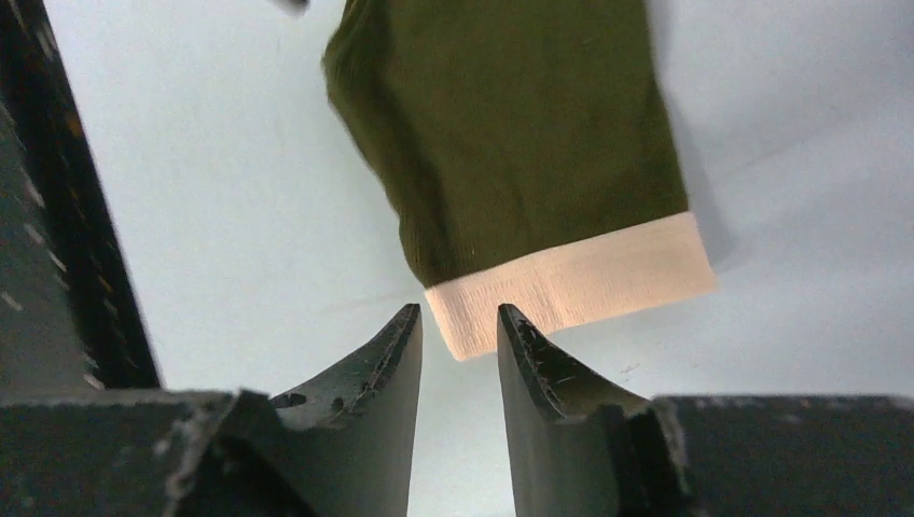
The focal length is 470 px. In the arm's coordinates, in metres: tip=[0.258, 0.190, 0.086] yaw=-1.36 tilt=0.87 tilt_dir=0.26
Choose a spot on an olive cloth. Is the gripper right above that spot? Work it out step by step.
Olive cloth: at (496, 99)
Going straight down, the gripper lands at: (467, 293)
Gap right in the picture ≈ 0.013 m
Gap up in the picture ≈ 0.091 m
Picture right, in the arm's axes = (cos(yaw), sin(yaw)) = (cos(-1.36), sin(-1.36)) = (0.209, -0.978)
Picture up, in the arm's axes = (-sin(yaw), cos(yaw)) = (0.978, 0.209)
Move = gap right * picture right + gap up * picture up = 0.013 * (0.209, -0.978) + 0.091 * (0.978, 0.209) = (0.092, 0.006) m
New position = tip + move = (0.258, 0.190) + (0.092, 0.006) = (0.350, 0.196) m
Length of the move = sqrt(0.092^2 + 0.006^2) = 0.092 m
Lined up (within 0.02 m)? 0.092 >= 0.02, so no
